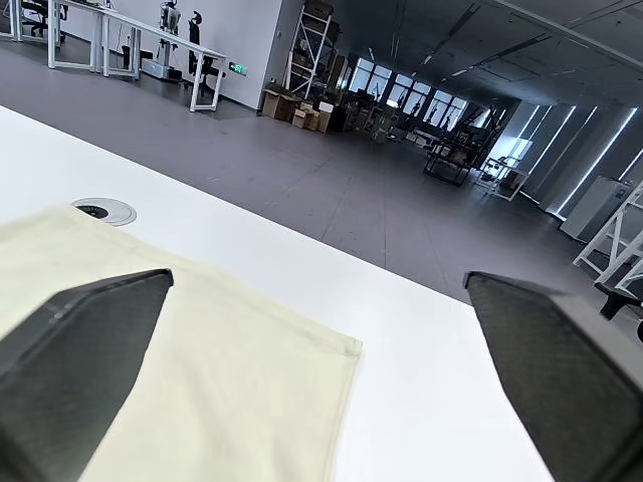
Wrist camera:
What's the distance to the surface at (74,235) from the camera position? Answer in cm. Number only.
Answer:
27.9
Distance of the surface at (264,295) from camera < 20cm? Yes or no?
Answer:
no
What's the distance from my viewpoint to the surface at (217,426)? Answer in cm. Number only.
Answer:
18.5
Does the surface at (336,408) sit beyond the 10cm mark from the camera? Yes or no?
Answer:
yes
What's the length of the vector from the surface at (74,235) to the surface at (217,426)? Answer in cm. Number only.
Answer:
22.4
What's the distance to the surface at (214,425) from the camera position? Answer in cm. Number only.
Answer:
18.5
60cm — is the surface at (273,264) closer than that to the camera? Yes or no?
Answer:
yes
